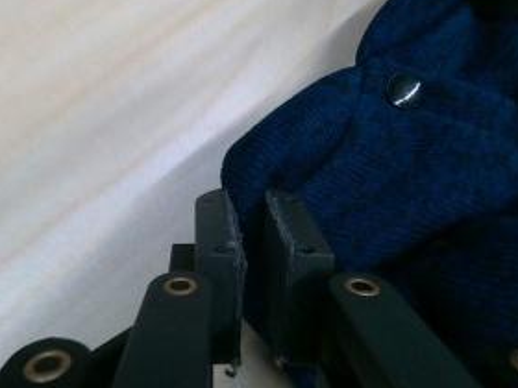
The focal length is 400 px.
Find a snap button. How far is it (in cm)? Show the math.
Position in the image: (404, 89)
Edge pixels: (405, 72), (405, 108)
Size in the image = 108 − 72 = 36 px
Physical size ≈ 1.2 cm
Depth = focal length × physical size ÷ size in the image = 400 × 1.2 ÷ 36 = 13.3 cm
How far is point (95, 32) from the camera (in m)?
0.168
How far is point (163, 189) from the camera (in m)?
0.143
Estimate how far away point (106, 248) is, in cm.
13.3
